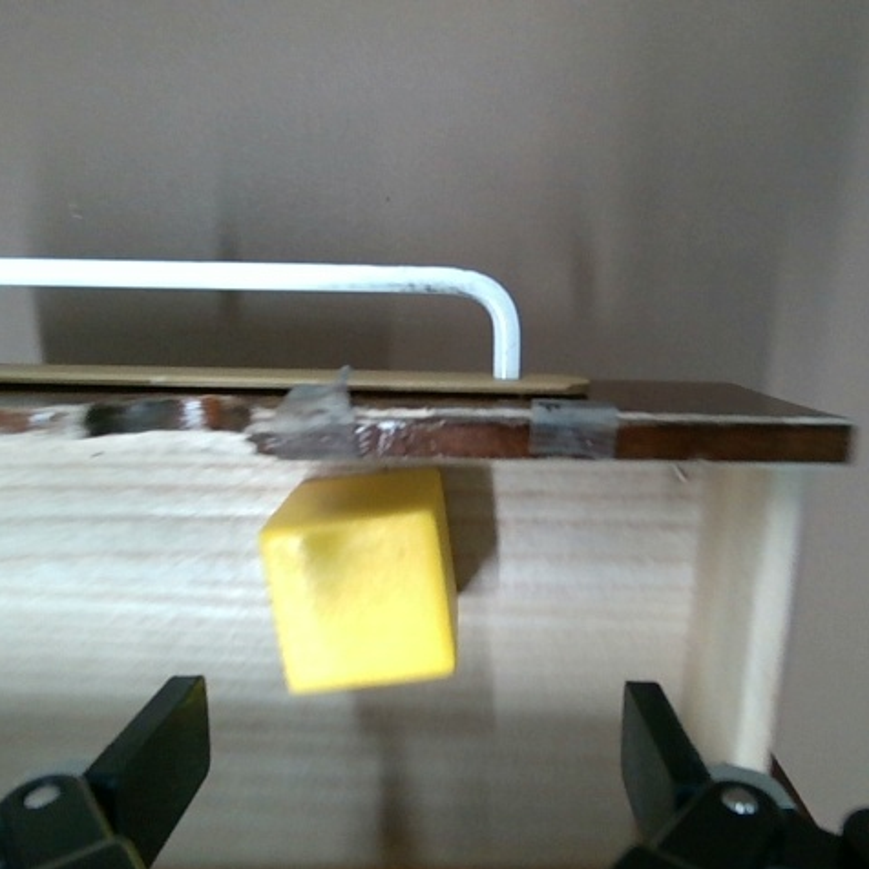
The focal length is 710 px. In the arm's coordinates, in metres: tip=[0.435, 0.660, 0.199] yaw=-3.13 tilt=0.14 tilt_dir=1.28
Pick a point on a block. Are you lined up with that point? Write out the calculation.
Block: pixel (362, 579)
Spot straight below the gripper: (433, 626)
Gap right in the picture: about -0.019 m
Gap up in the picture: about 0.014 m
Picture right, in the arm's axes = (cos(yaw), sin(yaw)) = (cos(-3.13), sin(-3.13)) = (-1.000, -0.012)
Picture up, in the arm's axes = (-sin(yaw), cos(yaw)) = (0.012, -1.000)
Move = gap right * picture right + gap up * picture up = -0.019 * (-1.000, -0.012) + 0.014 * (0.012, -1.000) = (0.019, -0.014) m
New position = tip + move = (0.435, 0.660) + (0.019, -0.014) = (0.454, 0.646) m
Distance to move = sqrt(0.019^2 + (-0.014)^2) = 0.024 m
Lined up (within 0.02 m)? 0.024 >= 0.02, so no
